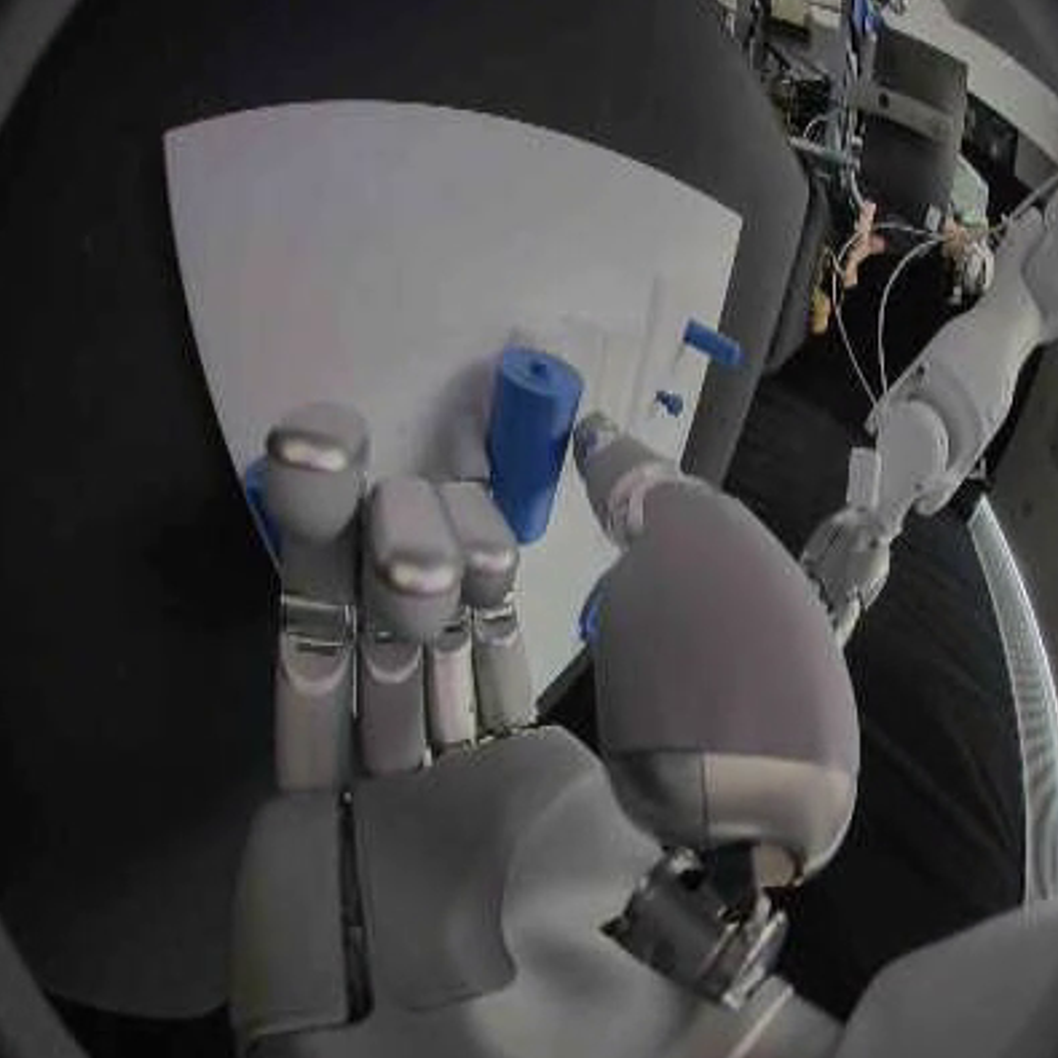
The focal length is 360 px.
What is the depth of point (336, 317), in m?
0.09
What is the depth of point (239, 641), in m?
0.10
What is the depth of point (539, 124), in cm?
10.4
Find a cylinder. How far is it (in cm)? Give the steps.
Location: (531, 427)
Edge pixels: (487, 436), (562, 455)
Apparent span = sqrt((562 - 487)**2 + (455 - 436)**2) = 77 px
Actual span ~ 2.9 cm
Distance = focal length * actual span / apparent span = 360 * 2.9 / 77 = 13.6 cm
